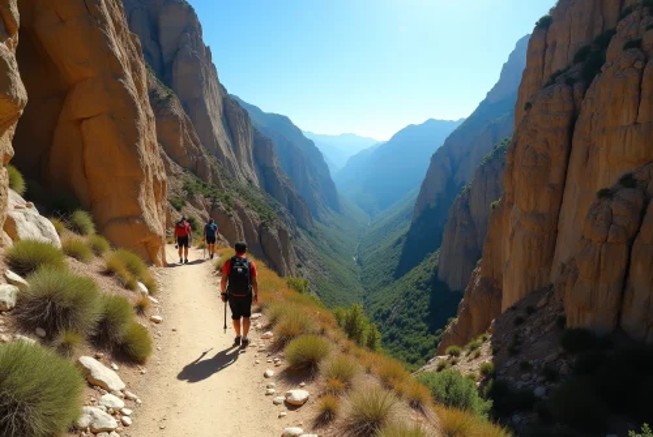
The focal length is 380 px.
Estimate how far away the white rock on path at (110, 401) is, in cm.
610.5
